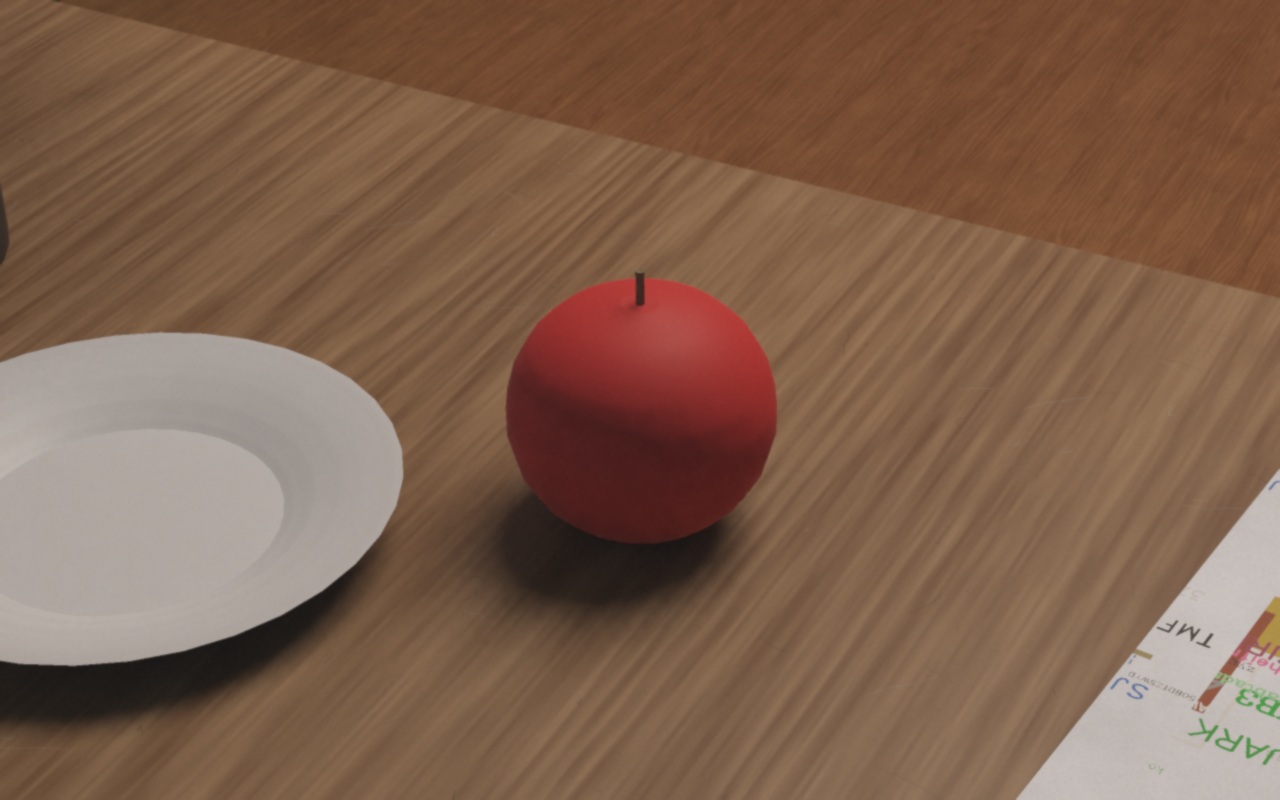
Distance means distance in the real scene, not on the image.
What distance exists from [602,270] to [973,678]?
22.9cm

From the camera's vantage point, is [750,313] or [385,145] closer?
[750,313]

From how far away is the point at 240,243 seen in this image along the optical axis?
0.82 metres

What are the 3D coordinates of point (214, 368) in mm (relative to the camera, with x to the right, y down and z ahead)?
(-127, -9, 731)

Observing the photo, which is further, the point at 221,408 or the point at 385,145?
the point at 385,145

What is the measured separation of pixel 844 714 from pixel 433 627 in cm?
11.3

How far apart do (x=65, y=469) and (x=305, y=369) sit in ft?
0.25

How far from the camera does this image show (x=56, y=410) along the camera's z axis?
71.9 centimetres

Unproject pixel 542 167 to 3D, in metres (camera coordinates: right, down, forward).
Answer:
(-0.034, -0.082, 0.860)

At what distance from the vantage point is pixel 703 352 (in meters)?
0.64

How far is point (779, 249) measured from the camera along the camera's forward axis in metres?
0.81

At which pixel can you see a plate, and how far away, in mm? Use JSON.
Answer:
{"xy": [178, 492], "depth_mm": 694}

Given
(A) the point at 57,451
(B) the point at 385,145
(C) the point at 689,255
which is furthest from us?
(B) the point at 385,145

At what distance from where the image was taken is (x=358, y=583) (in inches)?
26.17

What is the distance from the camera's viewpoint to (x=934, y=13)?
2.77 metres

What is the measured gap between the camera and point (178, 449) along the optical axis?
711 millimetres

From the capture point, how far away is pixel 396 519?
2.259 ft

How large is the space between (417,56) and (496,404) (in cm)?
200.5
